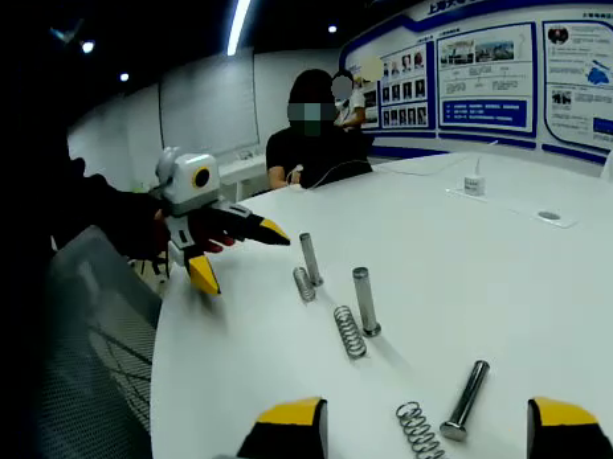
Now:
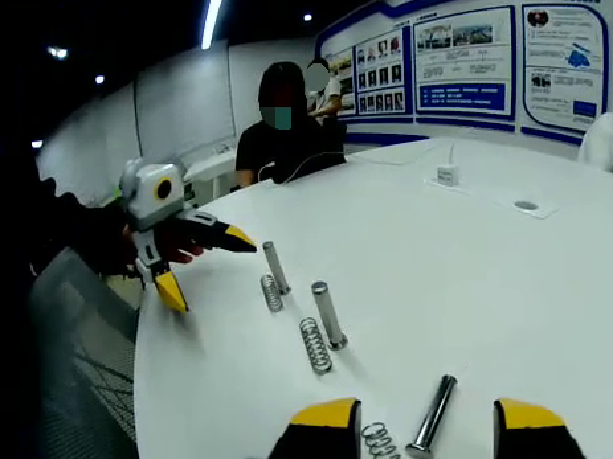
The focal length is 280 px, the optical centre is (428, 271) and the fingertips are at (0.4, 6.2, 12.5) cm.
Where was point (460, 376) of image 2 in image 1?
[490, 362]
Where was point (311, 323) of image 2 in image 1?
[346, 311]
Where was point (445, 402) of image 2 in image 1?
[478, 386]
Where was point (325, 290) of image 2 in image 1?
[365, 275]
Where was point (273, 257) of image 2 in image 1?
[309, 248]
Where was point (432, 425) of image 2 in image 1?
[466, 405]
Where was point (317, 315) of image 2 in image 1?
[353, 302]
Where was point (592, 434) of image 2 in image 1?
out of view
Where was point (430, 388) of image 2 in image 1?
[463, 372]
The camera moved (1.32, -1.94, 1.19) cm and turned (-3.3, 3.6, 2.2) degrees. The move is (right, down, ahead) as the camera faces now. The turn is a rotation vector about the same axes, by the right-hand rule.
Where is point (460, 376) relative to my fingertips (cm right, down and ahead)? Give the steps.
Same point in image 1: (490, 362)
Lens distortion: small
With the camera's turn undone = (490, 362) rotated by (3.3, -3.6, -2.2) degrees = (474, 341)
Shift in y = 341 - 376 = -35 px
Pixels from centre = 341 - 271 = 70 px
Depth = (focal length * move down - pixels from centre * move ahead) / shift = (280 * (-1.94) - 70 * 1.19) / (-35) = (-543.2 - 83.3) / (-35) = -626.5 / (-35) = 17.9 cm
Right of the camera: about 2.2 cm
Down from the camera: about 7.1 cm
Offset = (right, down, depth) - fingertips = (2.2, 7.1, 17.9) - (0.4, 6.2, 12.5) = (1.8, 0.9, 5.4) cm
If I closed now, would that point be between the fingertips? no
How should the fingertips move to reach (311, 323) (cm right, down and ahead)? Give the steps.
Same point in image 1: (346, 311)
Lens distortion: too large to triangulate
Depth: about 21.3 cm
Right of the camera: about -9.6 cm
Down from the camera: about 4.3 cm
Offset = (right, down, depth) - fingertips = (-9.6, 4.3, 21.3) - (0.4, 6.2, 12.5) = (-10.0, -1.9, 8.8) cm
If I closed now, would that point be between the fingertips? no
